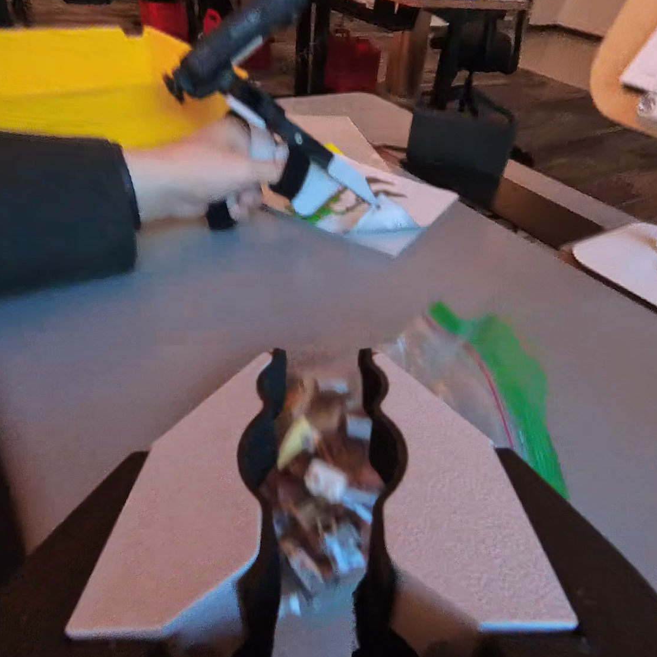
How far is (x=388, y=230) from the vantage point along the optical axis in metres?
0.503

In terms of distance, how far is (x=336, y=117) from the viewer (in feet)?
2.570

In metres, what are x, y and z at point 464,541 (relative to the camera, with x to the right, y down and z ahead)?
(0.022, 0.034, 0.071)

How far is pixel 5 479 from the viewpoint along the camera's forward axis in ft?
0.795

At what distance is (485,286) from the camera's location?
1.441ft

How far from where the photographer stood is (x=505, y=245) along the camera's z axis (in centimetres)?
50.5

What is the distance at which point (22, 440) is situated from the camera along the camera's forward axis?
0.263 m

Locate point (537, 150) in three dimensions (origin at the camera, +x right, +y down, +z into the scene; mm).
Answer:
(1307, -1066, 3169)

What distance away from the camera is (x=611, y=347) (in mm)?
384

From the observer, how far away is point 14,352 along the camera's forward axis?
1.041 ft

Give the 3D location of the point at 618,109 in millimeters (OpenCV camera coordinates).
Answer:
(246, -179, 434)

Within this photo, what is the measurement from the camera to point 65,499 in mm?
237
